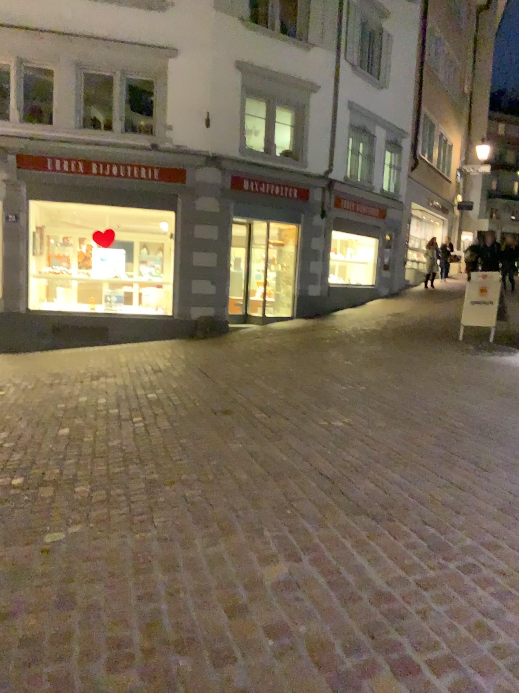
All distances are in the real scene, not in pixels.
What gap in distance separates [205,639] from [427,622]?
2.55ft

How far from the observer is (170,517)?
3.03 meters

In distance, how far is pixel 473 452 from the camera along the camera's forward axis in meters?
3.81

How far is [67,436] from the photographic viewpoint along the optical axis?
15.9ft

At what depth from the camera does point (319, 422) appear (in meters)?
4.77

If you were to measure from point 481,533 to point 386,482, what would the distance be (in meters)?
0.76

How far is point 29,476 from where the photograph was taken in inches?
152

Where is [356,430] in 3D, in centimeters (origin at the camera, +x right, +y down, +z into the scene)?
(77, 71, 448)

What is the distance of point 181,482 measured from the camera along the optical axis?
3.57 m

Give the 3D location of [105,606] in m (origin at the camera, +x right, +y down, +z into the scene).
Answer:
(-0.60, 1.04, 2.23)

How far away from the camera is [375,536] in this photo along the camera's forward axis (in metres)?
2.67

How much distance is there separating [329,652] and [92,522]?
1.60m

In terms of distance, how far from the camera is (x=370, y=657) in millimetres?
1845

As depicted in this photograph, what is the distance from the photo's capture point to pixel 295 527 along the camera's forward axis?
281 centimetres

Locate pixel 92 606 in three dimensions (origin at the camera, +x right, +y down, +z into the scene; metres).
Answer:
(-0.65, 1.04, 2.24)

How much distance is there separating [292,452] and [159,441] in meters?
1.13

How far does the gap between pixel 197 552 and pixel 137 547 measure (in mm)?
304
